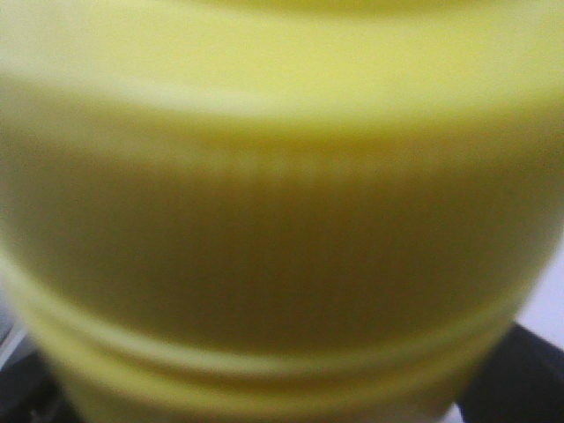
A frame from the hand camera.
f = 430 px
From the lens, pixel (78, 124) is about 20.5 centimeters away.
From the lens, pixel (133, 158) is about 19.6 centimeters away.
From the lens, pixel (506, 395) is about 8.2 centimeters away.
